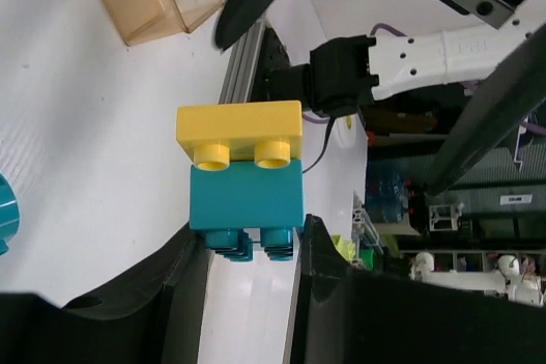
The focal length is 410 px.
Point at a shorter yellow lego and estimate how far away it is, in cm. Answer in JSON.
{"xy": [220, 134], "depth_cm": 10.3}
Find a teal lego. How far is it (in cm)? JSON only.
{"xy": [238, 198], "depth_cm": 11.3}
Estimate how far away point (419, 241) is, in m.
5.098
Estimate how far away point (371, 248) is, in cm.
100.3
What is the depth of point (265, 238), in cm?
11.4
